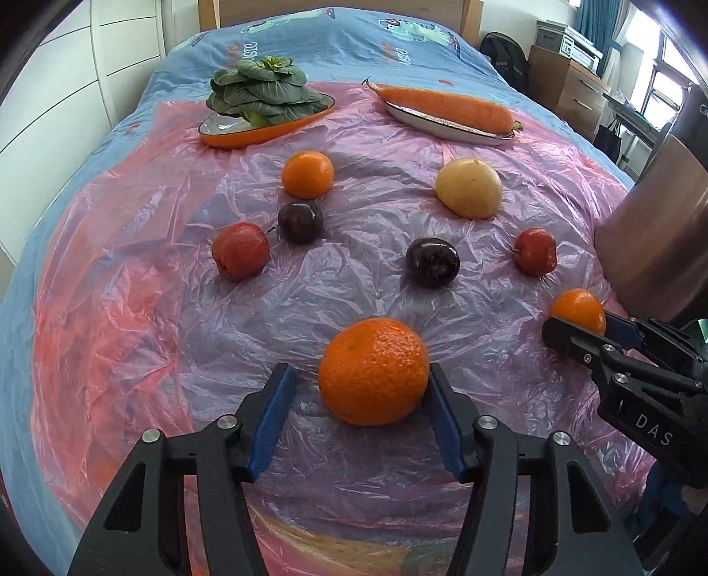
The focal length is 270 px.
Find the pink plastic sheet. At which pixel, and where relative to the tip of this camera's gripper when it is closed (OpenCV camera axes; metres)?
(133,310), offset (-0.126, -0.028, -0.014)

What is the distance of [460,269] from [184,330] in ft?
0.51

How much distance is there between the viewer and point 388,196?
186mm

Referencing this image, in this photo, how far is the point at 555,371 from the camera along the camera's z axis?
11.8 cm

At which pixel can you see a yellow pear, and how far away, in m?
(469, 188), 0.168 m

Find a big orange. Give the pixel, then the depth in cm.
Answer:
(374, 370), 9.3 cm

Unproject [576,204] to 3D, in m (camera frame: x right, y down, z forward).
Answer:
(0.232, -0.099, 0.201)

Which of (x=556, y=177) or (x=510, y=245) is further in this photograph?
(x=556, y=177)

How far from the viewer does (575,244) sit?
0.17 m

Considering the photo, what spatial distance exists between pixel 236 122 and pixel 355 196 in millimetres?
224

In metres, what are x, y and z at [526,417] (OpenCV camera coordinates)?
(0.084, 0.058, 0.105)

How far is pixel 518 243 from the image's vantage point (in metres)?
0.15

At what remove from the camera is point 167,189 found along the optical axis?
0.18 m

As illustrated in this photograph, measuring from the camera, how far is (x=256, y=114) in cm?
23.1

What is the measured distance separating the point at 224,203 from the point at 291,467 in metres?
0.17

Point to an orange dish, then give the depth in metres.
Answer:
(266, 133), 0.220 metres

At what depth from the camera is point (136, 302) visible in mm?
120

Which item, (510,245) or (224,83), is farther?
(224,83)

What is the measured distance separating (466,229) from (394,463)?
149mm

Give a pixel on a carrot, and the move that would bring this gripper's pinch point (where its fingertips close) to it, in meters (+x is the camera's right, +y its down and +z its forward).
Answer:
[443, 107], offset (0.109, -0.274, 0.133)

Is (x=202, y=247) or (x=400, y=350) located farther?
(x=202, y=247)

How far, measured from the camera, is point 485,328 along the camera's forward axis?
0.13 m
